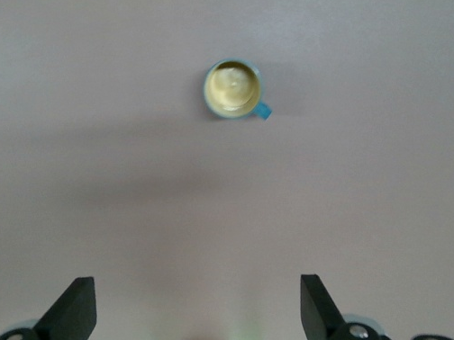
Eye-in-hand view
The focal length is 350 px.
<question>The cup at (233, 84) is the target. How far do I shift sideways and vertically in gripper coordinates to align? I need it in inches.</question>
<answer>It's 1.4 in to the right and 5.0 in up.</answer>
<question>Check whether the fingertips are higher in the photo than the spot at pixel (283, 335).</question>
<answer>Yes.</answer>
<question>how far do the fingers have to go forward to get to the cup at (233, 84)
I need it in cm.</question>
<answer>42.1 cm along the approach axis.</answer>
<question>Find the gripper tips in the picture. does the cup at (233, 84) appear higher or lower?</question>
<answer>The cup at (233, 84) is higher in the picture.</answer>
